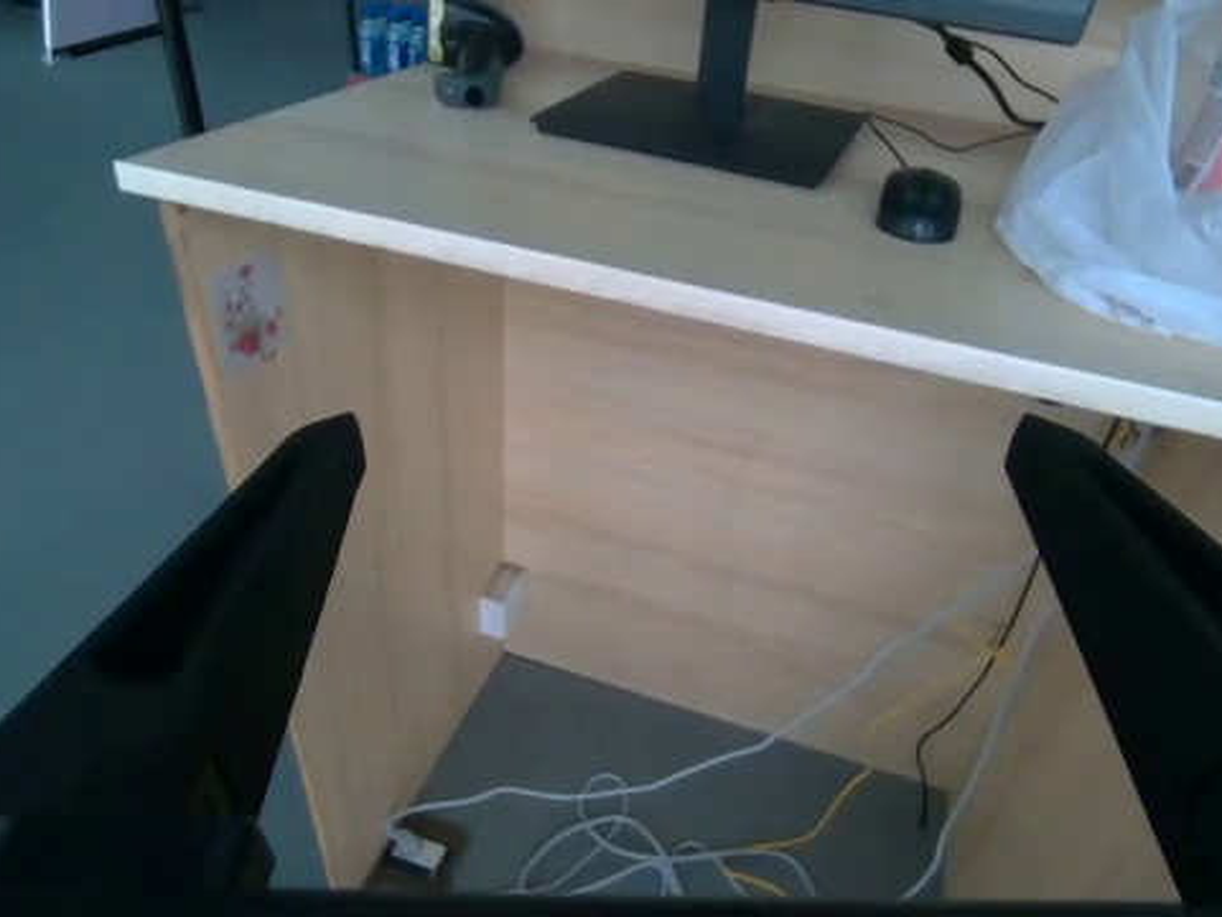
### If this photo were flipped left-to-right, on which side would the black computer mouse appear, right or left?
left

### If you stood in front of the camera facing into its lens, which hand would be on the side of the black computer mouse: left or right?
left

